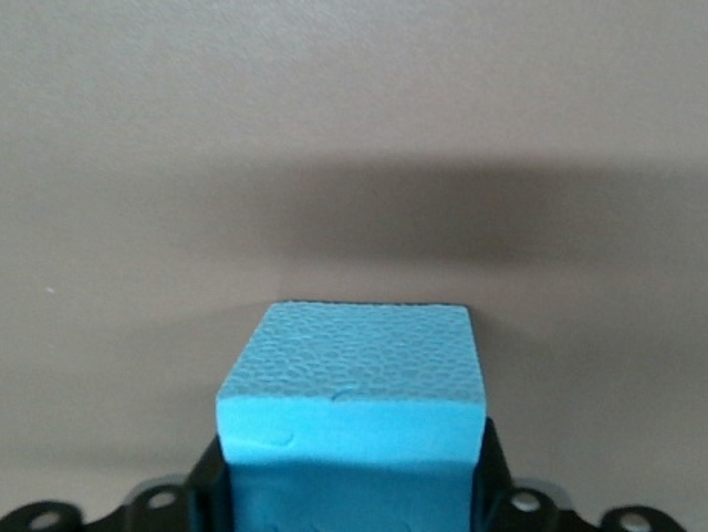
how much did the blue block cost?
can't tell from a photo
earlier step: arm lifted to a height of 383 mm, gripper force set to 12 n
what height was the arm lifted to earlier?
383 mm
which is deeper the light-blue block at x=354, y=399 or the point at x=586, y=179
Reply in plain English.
The farther one is the point at x=586, y=179.
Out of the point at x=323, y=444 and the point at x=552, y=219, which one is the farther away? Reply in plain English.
The point at x=552, y=219 is the farther one.
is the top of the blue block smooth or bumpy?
bumpy
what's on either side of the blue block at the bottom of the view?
black parts with holes in them
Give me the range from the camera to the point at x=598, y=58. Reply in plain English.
Roughly 157 millimeters from the viewpoint.
